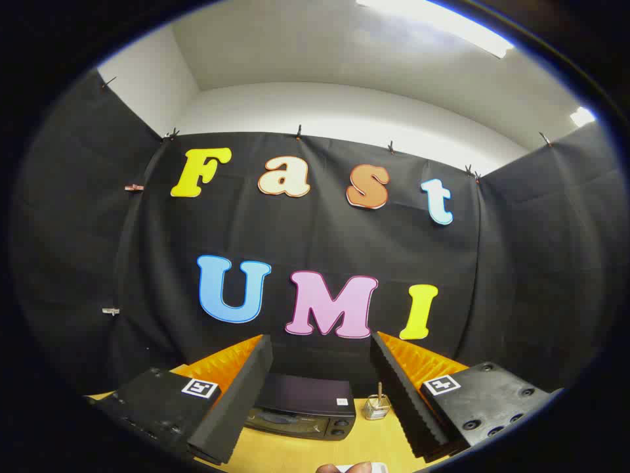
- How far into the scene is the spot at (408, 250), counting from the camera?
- approximately 80.7 cm
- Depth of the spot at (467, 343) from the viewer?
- approximately 68.3 cm
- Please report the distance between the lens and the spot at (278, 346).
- approximately 69.2 cm
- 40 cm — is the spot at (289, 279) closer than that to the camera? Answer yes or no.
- no
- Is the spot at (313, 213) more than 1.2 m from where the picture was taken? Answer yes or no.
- no
